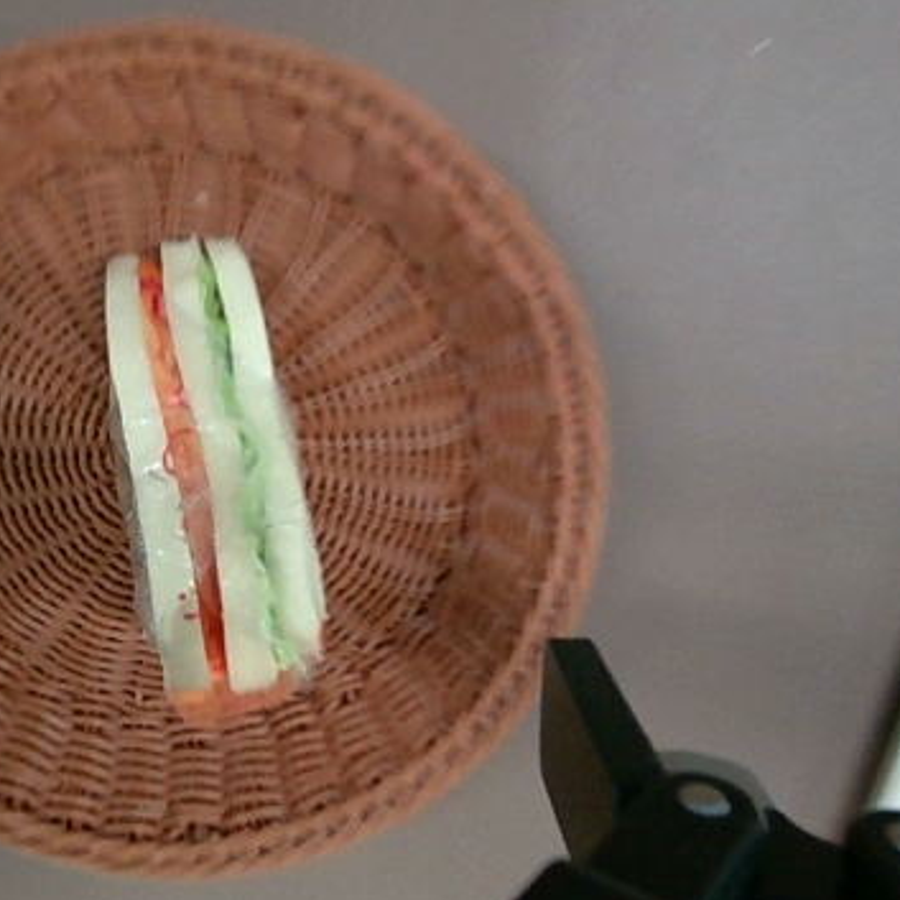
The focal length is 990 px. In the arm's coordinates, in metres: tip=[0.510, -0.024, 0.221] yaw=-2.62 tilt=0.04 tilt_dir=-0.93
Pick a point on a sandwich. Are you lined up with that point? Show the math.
Sandwich: pixel (212, 472)
Spot straight below the gripper: (292, 456)
Offset right in the picture ≈ -0.023 m
Offset up in the picture ≈ -0.003 m
Picture right, in the arm's axes = (cos(yaw), sin(yaw)) = (cos(-2.62), sin(-2.62)) = (-0.867, -0.498)
Picture up, in the arm's axes = (-sin(yaw), cos(yaw)) = (0.498, -0.867)
Move = offset right × picture right + offset up × picture up = -0.023 × (-0.867, -0.498) + (-0.003) × (0.498, -0.867) = (0.018, 0.014) m
New position = tip + move = (0.510, -0.024) + (0.018, 0.014) = (0.528, -0.010) m
Length of the move = √(0.018² + 0.014²) = 0.023 m
Lined up (within 0.02 m)? 0.023 ≥ 0.02, so no
